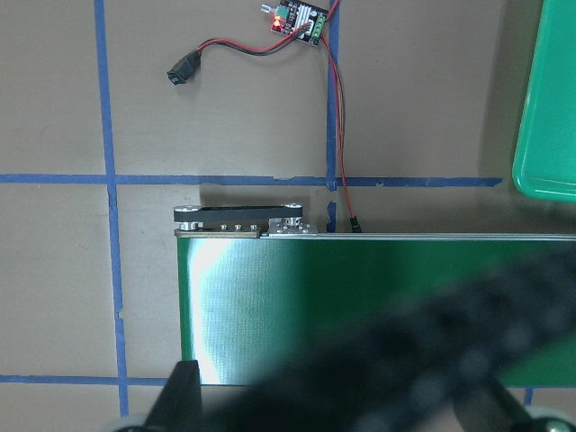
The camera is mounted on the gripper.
Lateral offset, tool tip to the green tray at pixel (544, 161), in mm? Reply in plain English.
Answer:
From here, 257 mm to the right.
Going by the picture from the wrist, should the gripper shift up or shift down to point at the green tray at pixel (544, 161)? Reply in plain English.
Answer:
Head up to aim at the green tray at pixel (544, 161).
What forward distance along the gripper's axis separates the fingertips from the green tray at pixel (544, 161), in mm? Reply in plain English.
Answer:
Approximately 299 mm.
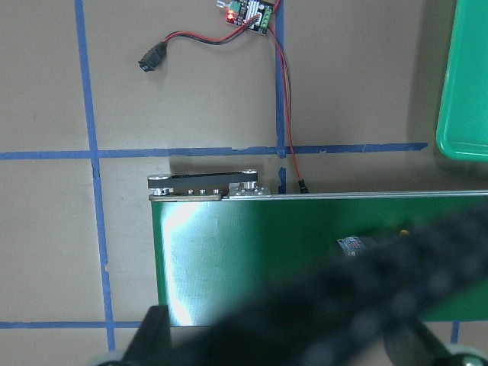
Lateral offset, tool tip to the green tray at pixel (463, 116), in mm? Reply in plain English.
Answer:
From here, 255 mm to the right.
Going by the picture from the wrist, should the gripper shift up or shift down to point at the green tray at pixel (463, 116)? Reply in plain English.
Answer:
Head up to aim at the green tray at pixel (463, 116).
What forward distance along the gripper's axis separates the fingertips from the green tray at pixel (463, 116), in mm? Reply in plain English.
Answer:
Approximately 294 mm.
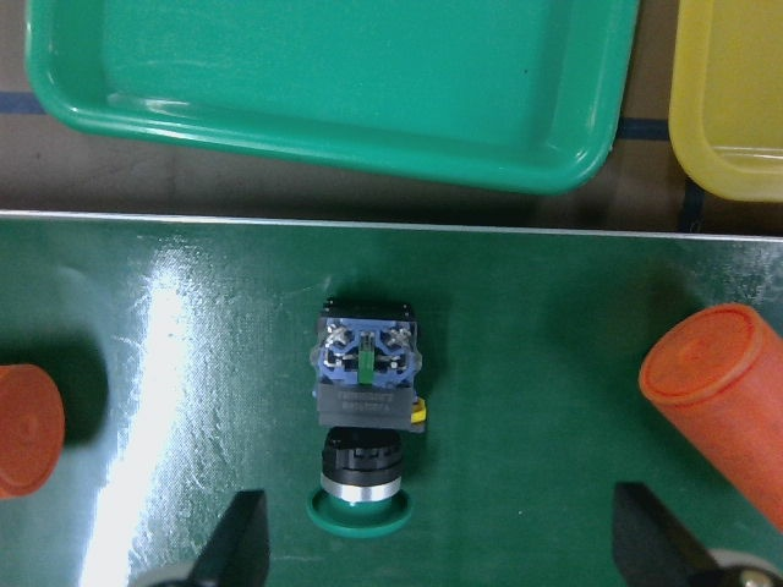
Lateral offset, tool tip to the plain orange cylinder at pixel (31, 402), in mm? Reply in plain English.
Answer:
From here, 140 mm to the left.
Going by the picture from the wrist, should the gripper shift up or shift down to point at the green tray at pixel (474, 92)? Reply in plain English.
Answer:
Head up to aim at the green tray at pixel (474, 92).
What forward distance along the gripper's axis separates the fingertips from the plain orange cylinder at pixel (31, 402), in mm? Reply in plain English.
Answer:
Approximately 41 mm.
